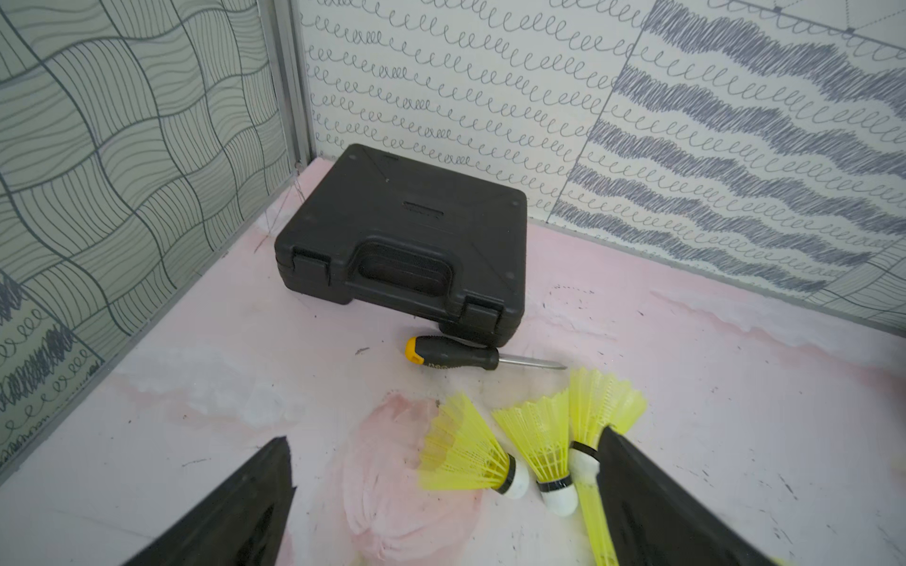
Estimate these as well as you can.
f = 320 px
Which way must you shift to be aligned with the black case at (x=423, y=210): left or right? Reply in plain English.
My answer: left.
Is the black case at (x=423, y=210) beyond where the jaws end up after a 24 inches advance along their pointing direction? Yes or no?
no
